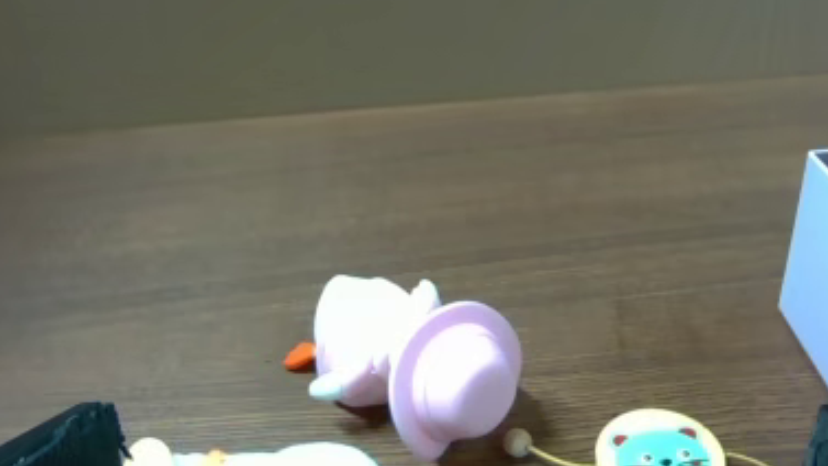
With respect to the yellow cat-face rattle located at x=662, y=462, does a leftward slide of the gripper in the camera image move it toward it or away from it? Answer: away from it
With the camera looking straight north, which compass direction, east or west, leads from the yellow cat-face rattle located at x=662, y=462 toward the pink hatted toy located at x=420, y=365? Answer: west
